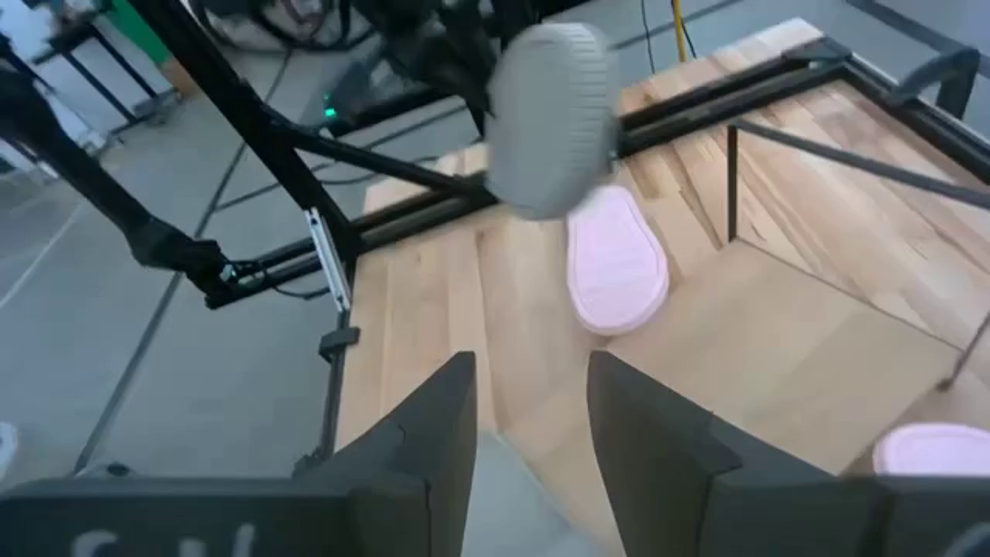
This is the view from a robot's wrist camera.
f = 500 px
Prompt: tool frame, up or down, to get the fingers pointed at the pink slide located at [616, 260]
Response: The gripper should go down.

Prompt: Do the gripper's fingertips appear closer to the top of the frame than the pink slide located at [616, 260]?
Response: No.

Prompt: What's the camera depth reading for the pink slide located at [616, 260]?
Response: About 51.6 cm from the camera.

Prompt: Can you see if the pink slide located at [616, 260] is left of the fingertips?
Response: no

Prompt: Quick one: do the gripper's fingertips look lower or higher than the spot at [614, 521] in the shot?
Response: The gripper's fingertips are higher in the shot.

